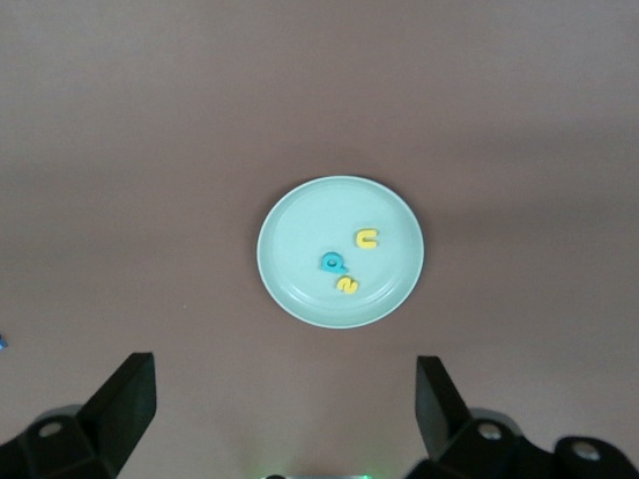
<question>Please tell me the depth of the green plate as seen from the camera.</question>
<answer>The green plate sits 56.7 cm from the camera.</answer>
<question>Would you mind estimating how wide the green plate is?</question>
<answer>The real-world width of the green plate is close to 19.7 cm.</answer>
